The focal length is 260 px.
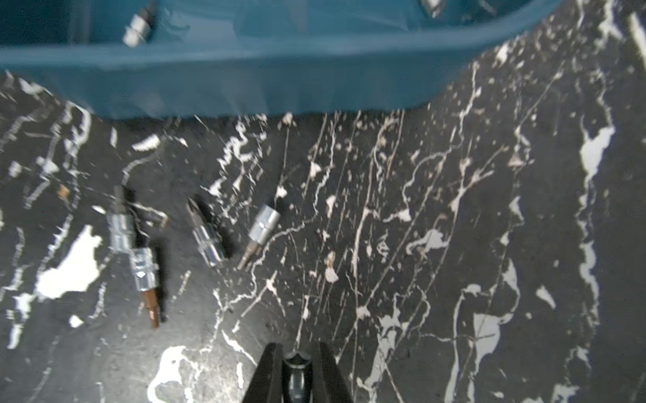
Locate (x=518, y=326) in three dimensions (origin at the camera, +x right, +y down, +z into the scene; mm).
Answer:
(98, 59, 141)

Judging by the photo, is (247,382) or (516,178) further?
(516,178)

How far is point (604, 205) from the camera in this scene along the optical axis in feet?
0.509

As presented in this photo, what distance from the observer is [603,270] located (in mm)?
149

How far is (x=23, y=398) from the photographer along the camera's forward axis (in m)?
0.118

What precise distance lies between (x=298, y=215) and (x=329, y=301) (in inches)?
1.77

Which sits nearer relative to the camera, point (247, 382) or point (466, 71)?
point (247, 382)

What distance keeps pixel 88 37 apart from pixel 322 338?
0.696ft

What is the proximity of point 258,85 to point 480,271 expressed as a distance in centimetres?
13.9

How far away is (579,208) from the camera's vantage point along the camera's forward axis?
154 mm

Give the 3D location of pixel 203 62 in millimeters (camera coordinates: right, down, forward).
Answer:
(-41, -44, 85)

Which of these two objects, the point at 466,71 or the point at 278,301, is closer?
the point at 278,301

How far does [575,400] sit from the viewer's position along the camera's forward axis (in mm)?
138

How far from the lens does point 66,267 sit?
129mm

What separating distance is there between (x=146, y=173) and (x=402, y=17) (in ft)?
0.559

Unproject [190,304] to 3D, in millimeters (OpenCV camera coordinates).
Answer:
(-70, 51, 131)

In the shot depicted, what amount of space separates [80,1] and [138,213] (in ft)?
0.429

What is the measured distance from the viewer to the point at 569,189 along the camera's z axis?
6.12 inches

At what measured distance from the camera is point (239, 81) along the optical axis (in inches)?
4.11

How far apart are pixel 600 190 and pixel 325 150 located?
14.9 centimetres

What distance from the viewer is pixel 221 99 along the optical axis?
0.119 m
